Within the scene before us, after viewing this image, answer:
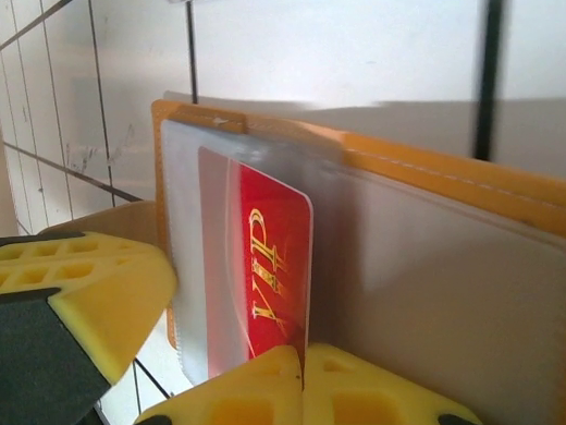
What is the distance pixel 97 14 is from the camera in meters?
0.202

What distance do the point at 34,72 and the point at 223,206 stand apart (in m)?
0.300

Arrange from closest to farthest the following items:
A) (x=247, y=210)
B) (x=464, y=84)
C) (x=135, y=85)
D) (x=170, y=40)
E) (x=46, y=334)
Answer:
(x=464, y=84), (x=247, y=210), (x=46, y=334), (x=170, y=40), (x=135, y=85)

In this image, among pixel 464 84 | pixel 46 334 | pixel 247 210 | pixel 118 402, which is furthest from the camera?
pixel 118 402

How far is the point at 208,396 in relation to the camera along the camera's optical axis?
70mm

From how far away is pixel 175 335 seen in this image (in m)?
0.167

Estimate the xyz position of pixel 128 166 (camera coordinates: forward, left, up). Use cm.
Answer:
(20.4, 7.2, 2.2)

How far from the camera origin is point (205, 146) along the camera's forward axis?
0.119 m

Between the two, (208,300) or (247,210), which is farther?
(208,300)

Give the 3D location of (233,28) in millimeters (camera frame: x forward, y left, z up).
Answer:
(119, 14, 51)

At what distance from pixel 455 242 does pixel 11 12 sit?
419 millimetres

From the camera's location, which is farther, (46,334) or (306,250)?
(46,334)

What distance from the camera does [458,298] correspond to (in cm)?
7.0

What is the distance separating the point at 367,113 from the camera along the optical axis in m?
0.088

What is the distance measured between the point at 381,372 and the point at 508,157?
0.042 metres

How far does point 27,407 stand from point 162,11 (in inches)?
5.23

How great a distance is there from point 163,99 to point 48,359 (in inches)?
3.73

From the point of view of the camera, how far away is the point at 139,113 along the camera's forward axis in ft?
0.597

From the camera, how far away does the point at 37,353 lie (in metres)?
0.122

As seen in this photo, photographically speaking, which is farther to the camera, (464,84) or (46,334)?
(46,334)

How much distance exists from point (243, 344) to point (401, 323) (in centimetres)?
4.8

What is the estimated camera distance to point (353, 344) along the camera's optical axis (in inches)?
3.59

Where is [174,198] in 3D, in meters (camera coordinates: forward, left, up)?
(0.144, 0.036, 0.005)
